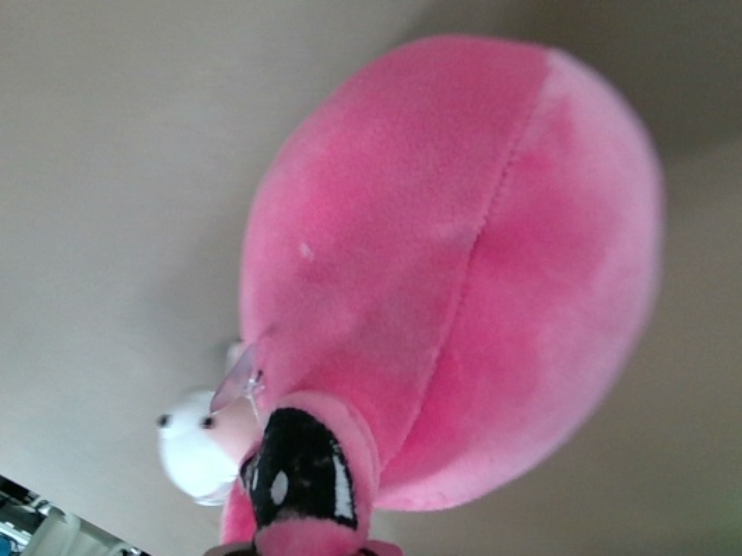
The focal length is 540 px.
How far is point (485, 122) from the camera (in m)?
0.14
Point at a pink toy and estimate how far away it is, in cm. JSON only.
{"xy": [452, 246], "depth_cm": 14.1}
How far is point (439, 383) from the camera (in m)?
0.14
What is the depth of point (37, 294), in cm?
67.5
